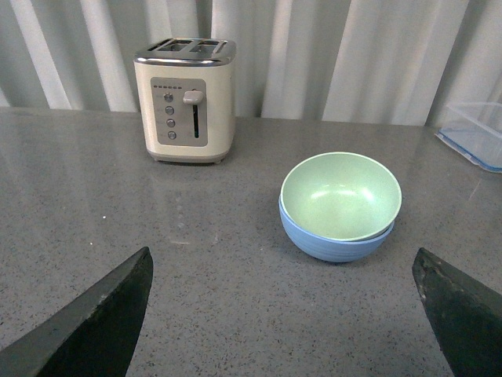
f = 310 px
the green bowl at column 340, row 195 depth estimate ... 416mm
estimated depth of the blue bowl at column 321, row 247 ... 333mm
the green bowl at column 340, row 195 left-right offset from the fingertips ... right by 111mm
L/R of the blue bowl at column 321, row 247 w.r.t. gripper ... right
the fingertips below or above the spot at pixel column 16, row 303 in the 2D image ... above
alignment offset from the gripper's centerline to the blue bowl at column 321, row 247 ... right by 67mm, then down by 147mm
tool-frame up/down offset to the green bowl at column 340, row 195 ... down by 142mm
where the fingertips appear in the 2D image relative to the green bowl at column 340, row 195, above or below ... below
